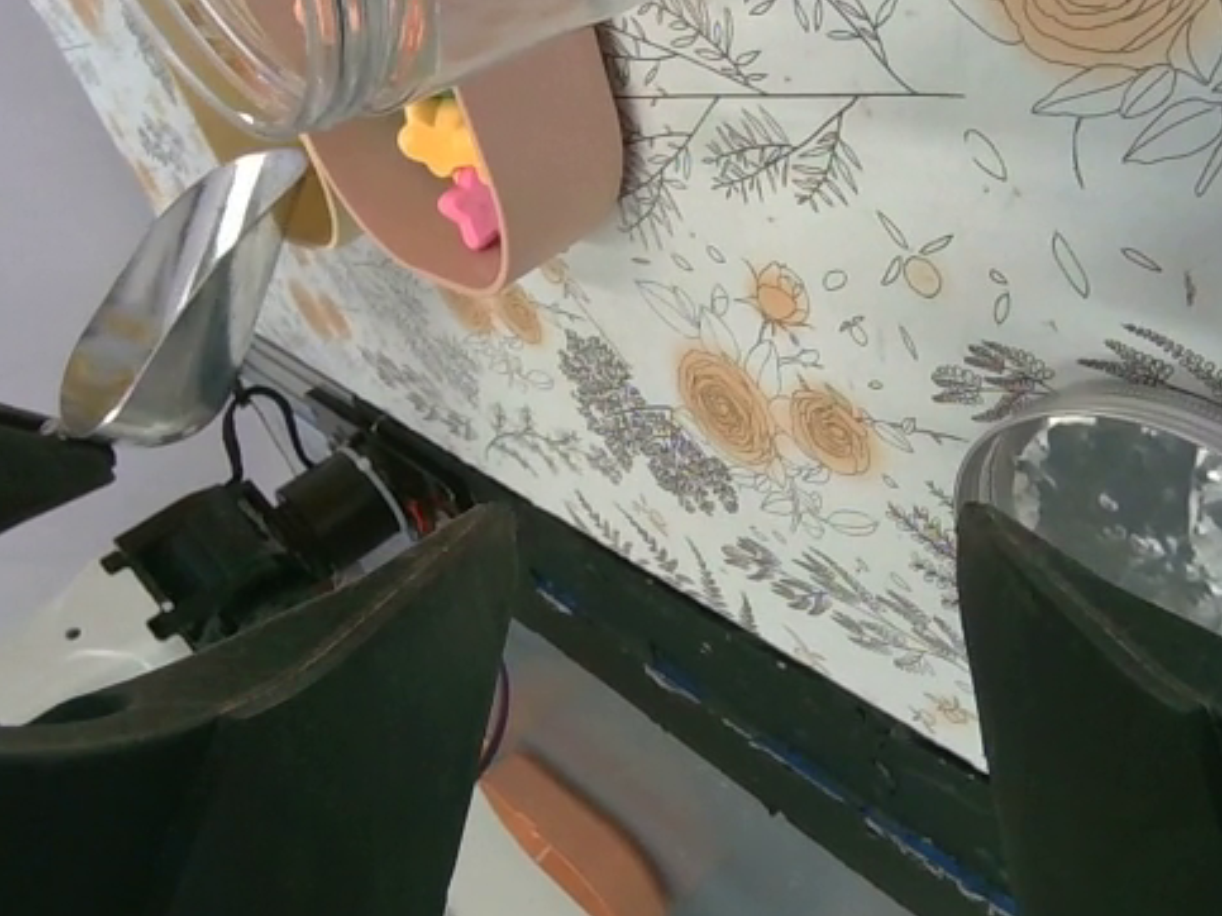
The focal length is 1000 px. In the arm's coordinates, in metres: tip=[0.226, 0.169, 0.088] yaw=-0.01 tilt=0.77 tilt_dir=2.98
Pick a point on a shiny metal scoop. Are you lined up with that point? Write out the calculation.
Shiny metal scoop: pixel (153, 365)
Spot straight below the gripper: (1018, 298)
Gap right in the picture ~ -0.225 m
Gap up in the picture ~ -0.087 m
Picture right, in the arm's axes = (cos(yaw), sin(yaw)) = (cos(-0.01), sin(-0.01)) = (1.000, -0.010)
Picture up, in the arm's axes = (-sin(yaw), cos(yaw)) = (0.010, 1.000)
Move = gap right * picture right + gap up * picture up = -0.225 * (1.000, -0.010) + (-0.087) * (0.010, 1.000) = (-0.226, -0.085) m
Goal = tip + move = (0.226, 0.169) + (-0.226, -0.085) = (0.000, 0.084) m
Length of the move = sqrt((-0.226)**2 + (-0.085)**2) = 0.241 m
Lined up (within 0.02 m)? 0.241 >= 0.02, so no
